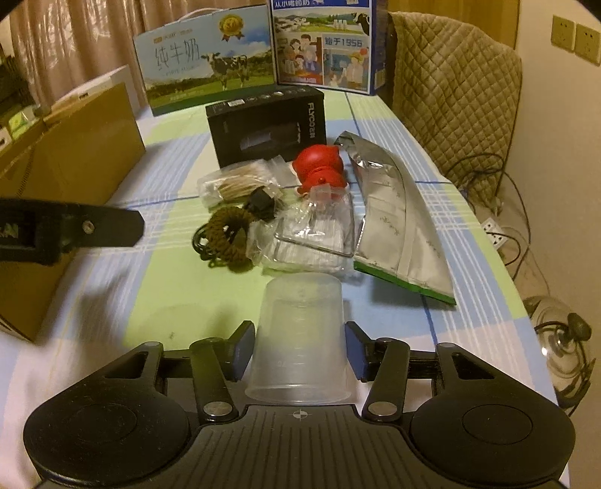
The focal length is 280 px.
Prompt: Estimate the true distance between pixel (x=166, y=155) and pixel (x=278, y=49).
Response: 35.0 centimetres.

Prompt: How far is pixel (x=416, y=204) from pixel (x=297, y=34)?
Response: 48.3 centimetres.

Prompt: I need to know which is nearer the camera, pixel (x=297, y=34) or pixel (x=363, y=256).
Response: Pixel (x=363, y=256).

